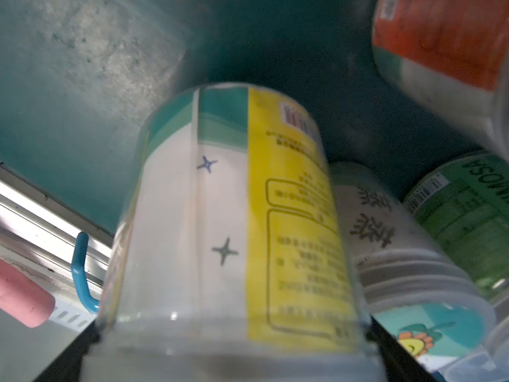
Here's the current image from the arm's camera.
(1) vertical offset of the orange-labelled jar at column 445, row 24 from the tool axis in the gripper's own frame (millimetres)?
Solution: You'd move 94 mm up.
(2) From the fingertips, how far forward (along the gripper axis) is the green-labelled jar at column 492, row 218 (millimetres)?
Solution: Close to 50 mm.
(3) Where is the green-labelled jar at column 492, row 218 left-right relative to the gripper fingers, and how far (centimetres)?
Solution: 13.7 cm to the right, approximately.
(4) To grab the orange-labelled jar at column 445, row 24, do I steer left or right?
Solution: right
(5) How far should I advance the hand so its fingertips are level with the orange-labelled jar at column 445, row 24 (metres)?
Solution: Roughly 0.034 m ahead of the tips.
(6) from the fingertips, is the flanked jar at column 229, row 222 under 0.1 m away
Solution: yes
